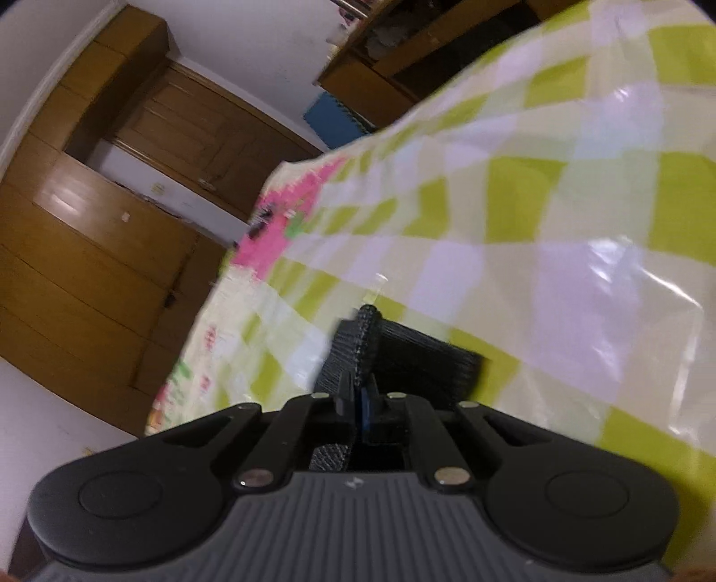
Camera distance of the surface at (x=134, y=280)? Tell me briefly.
The depth is 190.1cm.

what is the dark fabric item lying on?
the shiny checkered cover

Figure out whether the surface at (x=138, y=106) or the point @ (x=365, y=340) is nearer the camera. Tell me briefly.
The point @ (x=365, y=340) is closer to the camera.

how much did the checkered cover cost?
can't tell from the photo

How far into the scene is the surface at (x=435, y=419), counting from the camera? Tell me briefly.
About 8.1cm from the camera.

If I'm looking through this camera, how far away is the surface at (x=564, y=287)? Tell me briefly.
It's about 12.4cm away.

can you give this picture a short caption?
a black gripper reaches toward a dark piece of fabric in a room with wooden furniture.

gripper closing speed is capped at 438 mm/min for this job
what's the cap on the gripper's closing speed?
438 mm/min

